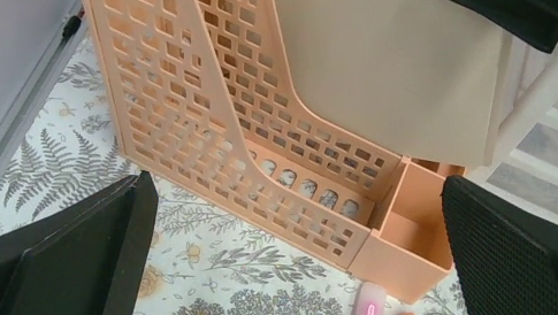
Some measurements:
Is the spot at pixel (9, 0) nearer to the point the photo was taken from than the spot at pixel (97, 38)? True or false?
False.

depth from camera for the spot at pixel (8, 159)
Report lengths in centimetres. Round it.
49 cm.

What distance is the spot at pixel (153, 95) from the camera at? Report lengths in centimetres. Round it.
40 cm.

